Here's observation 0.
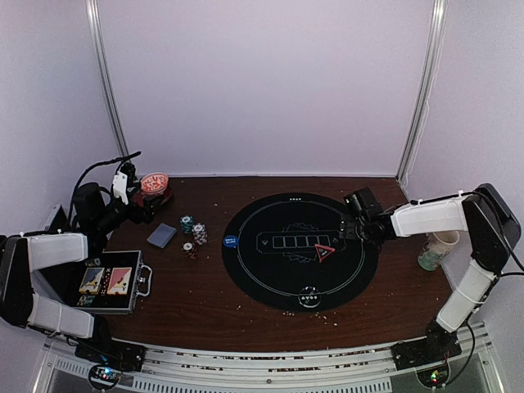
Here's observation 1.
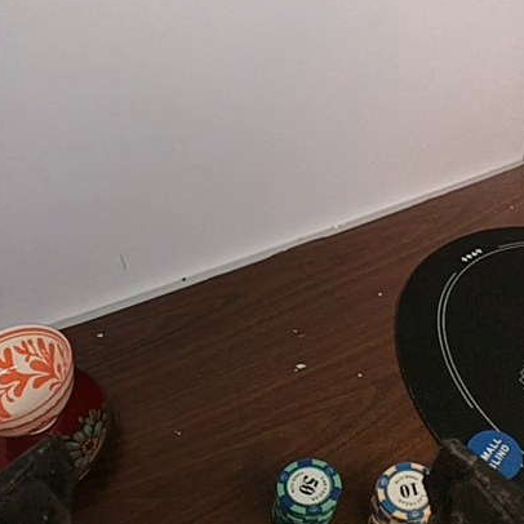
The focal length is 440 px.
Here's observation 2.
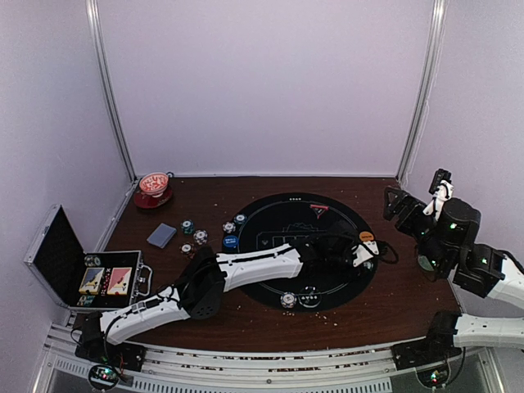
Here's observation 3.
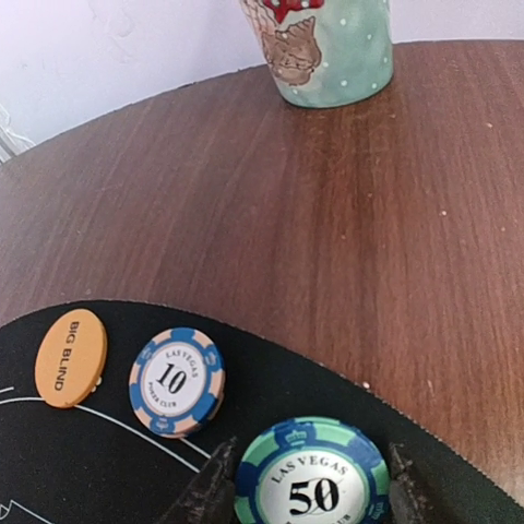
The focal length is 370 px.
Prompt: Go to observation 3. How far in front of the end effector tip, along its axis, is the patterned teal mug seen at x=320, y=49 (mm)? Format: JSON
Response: {"estimate_mm": 134}

